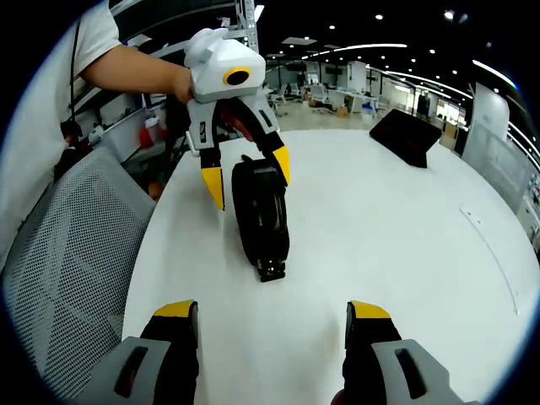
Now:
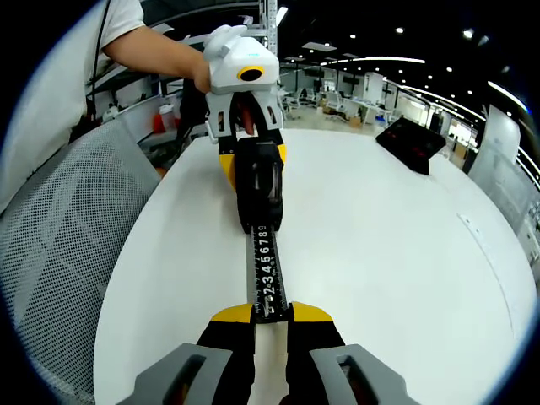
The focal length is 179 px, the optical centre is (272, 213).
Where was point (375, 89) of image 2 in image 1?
[359, 77]
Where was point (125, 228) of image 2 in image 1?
[128, 261]
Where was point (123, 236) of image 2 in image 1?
[128, 270]
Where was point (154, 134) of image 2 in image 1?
[143, 149]
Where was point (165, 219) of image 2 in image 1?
[168, 251]
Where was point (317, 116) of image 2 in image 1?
[304, 110]
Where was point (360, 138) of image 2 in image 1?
[354, 134]
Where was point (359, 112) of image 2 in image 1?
[346, 102]
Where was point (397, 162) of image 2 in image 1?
[394, 156]
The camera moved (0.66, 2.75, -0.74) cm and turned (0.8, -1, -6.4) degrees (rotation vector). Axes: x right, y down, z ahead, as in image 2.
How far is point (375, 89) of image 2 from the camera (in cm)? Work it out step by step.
In image 1: (359, 77)
Lens distortion: too large to triangulate
Estimated depth ≈ 360.7 cm
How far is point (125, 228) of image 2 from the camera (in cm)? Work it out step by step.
In image 1: (128, 261)
Lens distortion: too large to triangulate
Estimated depth ≈ 20.6 cm
